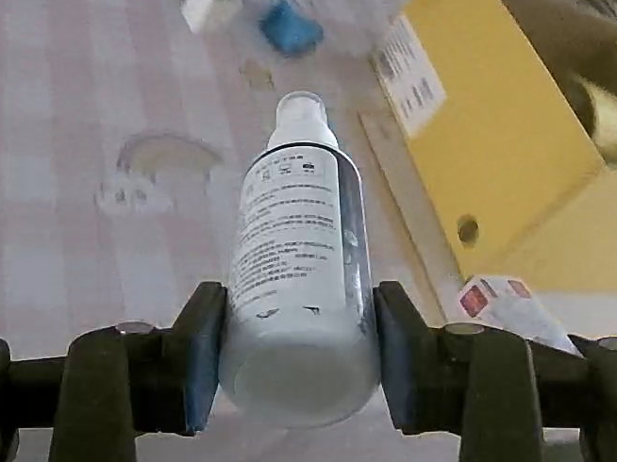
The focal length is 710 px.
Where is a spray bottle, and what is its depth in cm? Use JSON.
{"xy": [298, 349], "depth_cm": 12.1}
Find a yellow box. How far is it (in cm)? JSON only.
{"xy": [523, 195], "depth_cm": 39.3}
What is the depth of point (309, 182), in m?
0.158
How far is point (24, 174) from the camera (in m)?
0.311
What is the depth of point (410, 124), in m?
0.494
